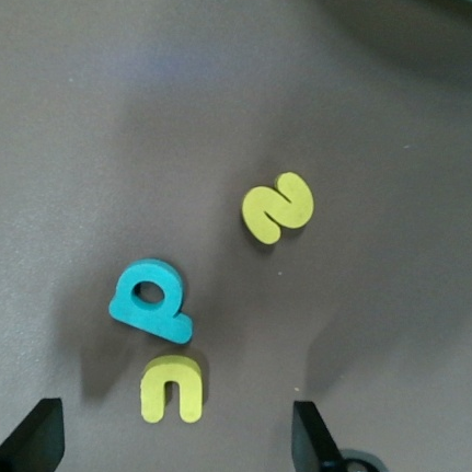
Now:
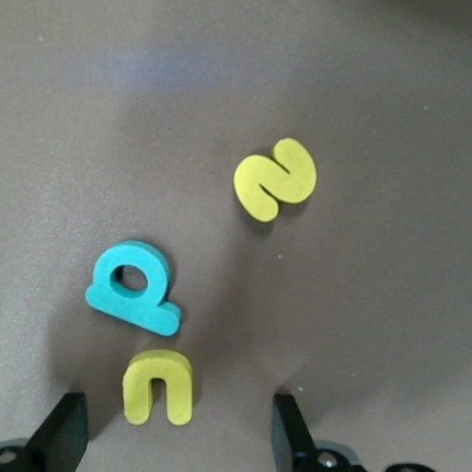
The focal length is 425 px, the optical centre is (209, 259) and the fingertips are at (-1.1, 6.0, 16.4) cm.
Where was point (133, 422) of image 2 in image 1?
[148, 420]
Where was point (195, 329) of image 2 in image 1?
[204, 336]
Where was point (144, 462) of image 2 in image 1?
[156, 457]
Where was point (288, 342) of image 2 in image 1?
[289, 348]
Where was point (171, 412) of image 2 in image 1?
[183, 411]
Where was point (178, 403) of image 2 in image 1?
[189, 403]
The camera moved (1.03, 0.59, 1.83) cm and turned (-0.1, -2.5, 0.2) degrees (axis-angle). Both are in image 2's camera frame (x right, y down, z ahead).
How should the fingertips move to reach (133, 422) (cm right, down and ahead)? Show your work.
Same point in image 1: (148, 420)
Lens distortion: small
With the camera's turn undone = (148, 420) rotated by (0.1, 2.5, -0.2) degrees = (167, 418)
Shift in x = 167 - 133 = 34 px
Pixels from centre = 167 - 209 = -42 px
Depth = (focal length × move right - pixels from centre × move ahead) / shift = (425 × 1.03 - (-42) × 1.83) / 34 = (437.75 - (-76.86)) / 34 = 514.61 / 34 = 15.1 cm
Right of the camera = (x - centre x) × depth / focal length = (133 - 209) × 15.1 / 425 = -2.7 cm
Down from the camera = (y - centre y) × depth / focal length = (422 - 259) × 15.1 / 425 = 5.8 cm
From the fingertips = (right, down, depth) - fingertips = (-2.7, 5.8, 15.1) - (-1.1, 6.0, 16.4) = (-1.6, -0.2, -1.3) cm
Would closing now pinch that exact spot? yes
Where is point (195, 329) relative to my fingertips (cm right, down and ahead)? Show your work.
Same point in image 1: (204, 336)
Lens distortion: small
With the camera's turn undone = (204, 336) rotated by (0.1, 2.5, -0.2) degrees = (223, 335)
Shift in x = 223 - 195 = 28 px
Pixels from centre = 223 - 209 = 14 px
Depth = (focal length × move right - pixels from centre × move ahead) / shift = (425 × 1.03 - 14 × 1.83) / 28 = (437.75 - 25.62) / 28 = 412.13 / 28 = 14.7 cm
Right of the camera = (x - centre x) × depth / focal length = (195 - 209) × 14.7 / 425 = -0.5 cm
Down from the camera = (y - centre y) × depth / focal length = (329 - 259) × 14.7 / 425 = 2.4 cm
From the fingertips = (right, down, depth) - fingertips = (-0.5, 2.4, 14.7) - (-1.1, 6.0, 16.4) = (0.6, -3.6, -1.7) cm
Would closing now pinch that exact spot? no
